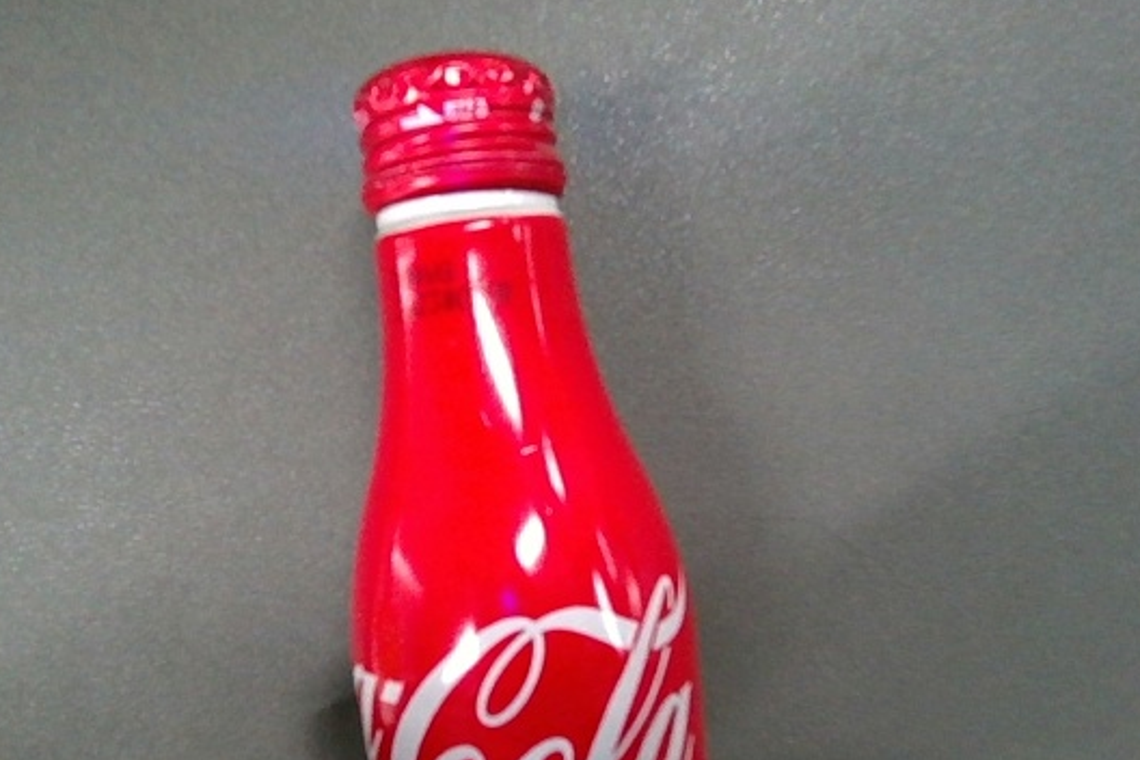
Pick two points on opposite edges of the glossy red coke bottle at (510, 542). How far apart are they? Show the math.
Actual span ~ 4.4 cm
Opposite edges: (357, 556), (671, 528)
Span in pixels = sqrt((671 - 357)**2 + (556 - 528)**2) = 315 px
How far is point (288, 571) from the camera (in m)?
0.15
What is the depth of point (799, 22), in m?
0.14
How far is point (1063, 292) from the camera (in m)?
0.14
